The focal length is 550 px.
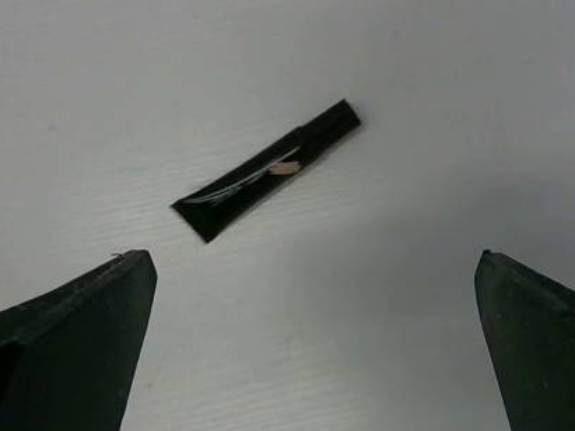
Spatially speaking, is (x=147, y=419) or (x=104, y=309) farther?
(x=147, y=419)

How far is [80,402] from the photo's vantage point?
4.23 inches

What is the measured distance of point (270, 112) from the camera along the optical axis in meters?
0.274

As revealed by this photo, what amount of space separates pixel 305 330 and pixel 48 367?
188 mm

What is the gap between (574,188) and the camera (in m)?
0.255

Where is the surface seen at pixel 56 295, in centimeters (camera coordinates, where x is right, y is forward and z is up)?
(-4.5, 11.1, -1.6)

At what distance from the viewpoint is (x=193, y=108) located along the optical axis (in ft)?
0.915

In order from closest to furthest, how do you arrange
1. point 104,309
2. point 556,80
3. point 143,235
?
1. point 104,309
2. point 556,80
3. point 143,235

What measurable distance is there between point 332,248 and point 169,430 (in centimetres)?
12.3

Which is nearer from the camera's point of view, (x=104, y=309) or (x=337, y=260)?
(x=104, y=309)

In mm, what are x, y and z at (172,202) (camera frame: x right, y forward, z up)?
(-58, 282, 7)

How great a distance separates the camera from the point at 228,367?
11.02 inches

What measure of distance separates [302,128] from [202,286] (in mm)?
94

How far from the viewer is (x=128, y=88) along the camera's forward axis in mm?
283

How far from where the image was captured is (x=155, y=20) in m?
0.280

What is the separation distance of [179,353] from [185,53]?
151 mm

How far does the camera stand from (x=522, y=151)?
10.16 inches

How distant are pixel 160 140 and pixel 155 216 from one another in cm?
3.8

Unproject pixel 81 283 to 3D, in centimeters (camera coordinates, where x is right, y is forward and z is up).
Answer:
(-4.3, 11.8, -1.4)

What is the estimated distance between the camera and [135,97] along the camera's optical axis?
0.283 metres

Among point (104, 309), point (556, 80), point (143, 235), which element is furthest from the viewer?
point (143, 235)

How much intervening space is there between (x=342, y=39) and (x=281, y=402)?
18.1 cm

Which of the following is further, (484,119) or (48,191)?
(48,191)
